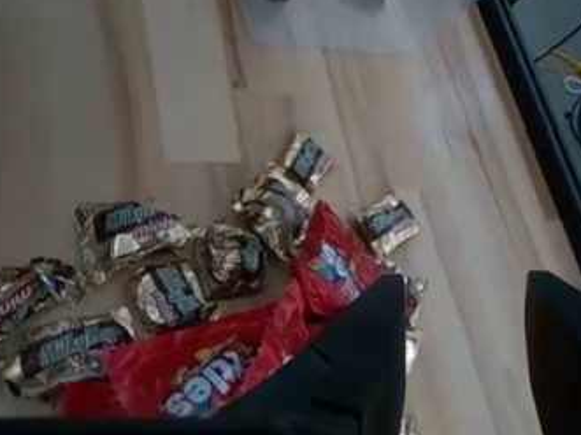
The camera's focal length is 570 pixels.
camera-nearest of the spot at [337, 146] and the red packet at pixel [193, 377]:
The red packet at pixel [193, 377]
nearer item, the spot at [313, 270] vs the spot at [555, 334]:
The spot at [555, 334]
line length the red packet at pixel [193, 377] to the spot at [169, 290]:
2.0 in
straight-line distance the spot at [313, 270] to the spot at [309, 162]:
3.5 in
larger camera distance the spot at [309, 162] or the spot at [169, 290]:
The spot at [309, 162]
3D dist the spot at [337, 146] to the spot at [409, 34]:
4.4 in
